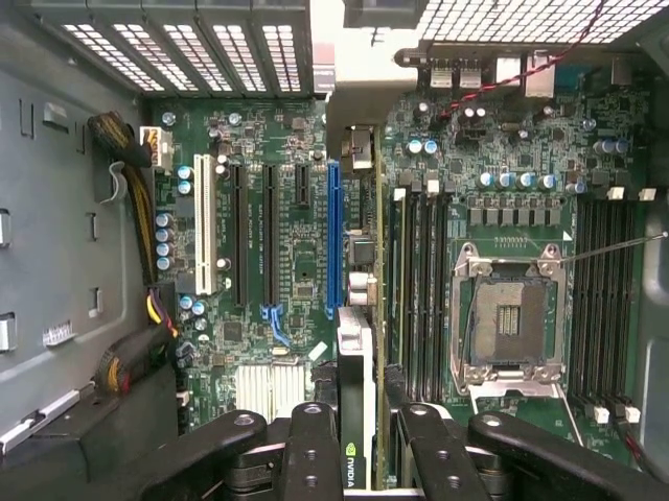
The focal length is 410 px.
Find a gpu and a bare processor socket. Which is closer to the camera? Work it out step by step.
Gpu: at (356, 354), depth ≈ 13.2 cm
Bare processor socket: at (508, 313), depth ≈ 27.2 cm
Depths: 13.2 < 27.2
Closer: gpu
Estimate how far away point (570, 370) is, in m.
0.277
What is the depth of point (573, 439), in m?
0.281
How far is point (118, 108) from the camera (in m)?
0.229
